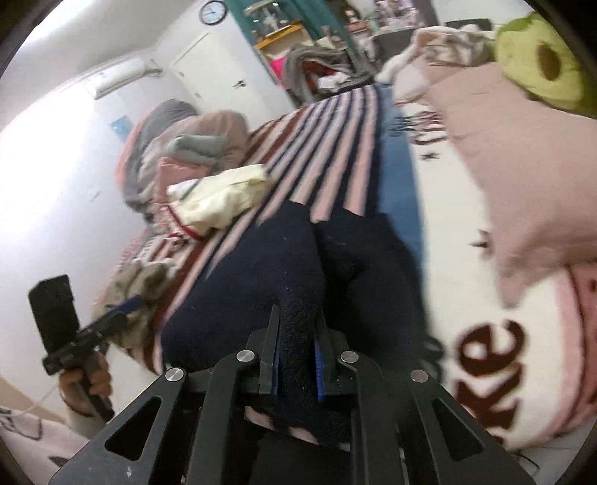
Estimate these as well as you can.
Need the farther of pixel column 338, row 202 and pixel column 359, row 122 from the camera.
pixel column 359, row 122
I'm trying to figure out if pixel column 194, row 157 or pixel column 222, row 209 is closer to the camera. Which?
pixel column 222, row 209
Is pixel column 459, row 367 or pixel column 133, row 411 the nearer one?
pixel column 133, row 411
